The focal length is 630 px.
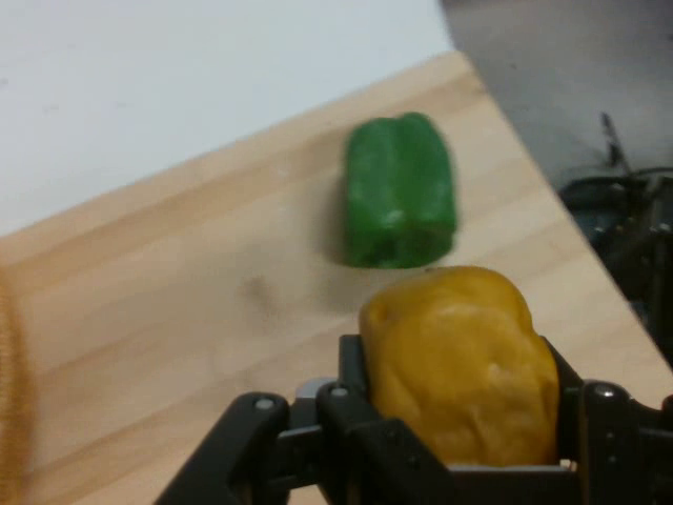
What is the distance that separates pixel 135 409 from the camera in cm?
36.0

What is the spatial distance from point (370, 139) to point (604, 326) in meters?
0.178

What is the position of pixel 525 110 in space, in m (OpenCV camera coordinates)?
(0.347, -0.260, 1.180)

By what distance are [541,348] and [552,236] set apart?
0.266m

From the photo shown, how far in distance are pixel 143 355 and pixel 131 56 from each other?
209mm

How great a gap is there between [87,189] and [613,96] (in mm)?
1056

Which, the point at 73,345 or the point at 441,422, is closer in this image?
the point at 441,422

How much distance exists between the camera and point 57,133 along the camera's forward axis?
1.380 ft

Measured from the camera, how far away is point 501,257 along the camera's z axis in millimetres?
394

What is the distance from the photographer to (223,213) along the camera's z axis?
1.327 feet

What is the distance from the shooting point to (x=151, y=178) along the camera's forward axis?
16.24 inches

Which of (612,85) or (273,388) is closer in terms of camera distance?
(273,388)

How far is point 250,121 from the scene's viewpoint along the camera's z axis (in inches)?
16.75

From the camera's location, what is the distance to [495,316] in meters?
0.155

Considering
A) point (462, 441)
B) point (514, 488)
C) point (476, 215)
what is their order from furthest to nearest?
point (476, 215) > point (462, 441) > point (514, 488)

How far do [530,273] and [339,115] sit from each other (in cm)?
16.2

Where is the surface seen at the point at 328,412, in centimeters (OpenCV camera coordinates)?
(-0.2, 3.2, 12.7)

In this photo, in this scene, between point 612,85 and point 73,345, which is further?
point 612,85

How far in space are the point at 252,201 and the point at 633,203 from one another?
754 millimetres

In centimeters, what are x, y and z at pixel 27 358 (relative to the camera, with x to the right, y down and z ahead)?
(-17.9, 6.2, 37.1)

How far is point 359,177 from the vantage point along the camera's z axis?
34.6cm

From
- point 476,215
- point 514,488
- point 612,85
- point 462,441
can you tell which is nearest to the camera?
point 514,488

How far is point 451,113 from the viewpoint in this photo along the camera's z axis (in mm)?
430
